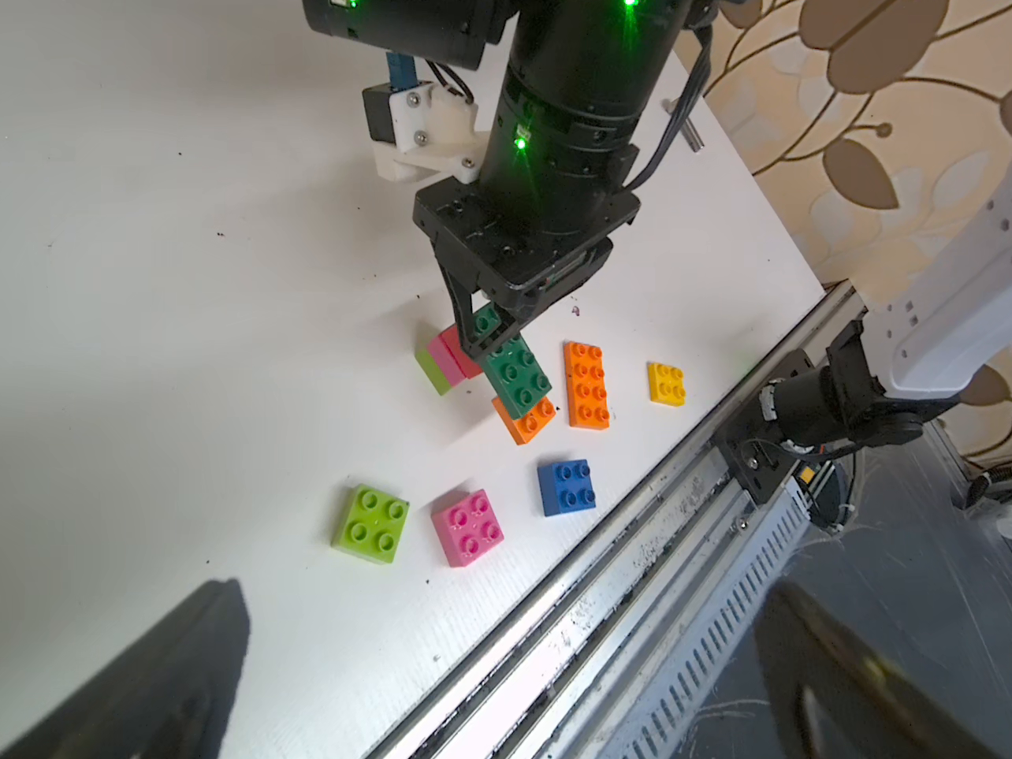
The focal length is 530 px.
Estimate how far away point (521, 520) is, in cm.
35.3
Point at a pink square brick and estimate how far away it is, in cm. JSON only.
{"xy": [465, 522], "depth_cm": 31.4}
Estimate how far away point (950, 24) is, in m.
0.571
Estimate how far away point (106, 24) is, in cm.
33.8
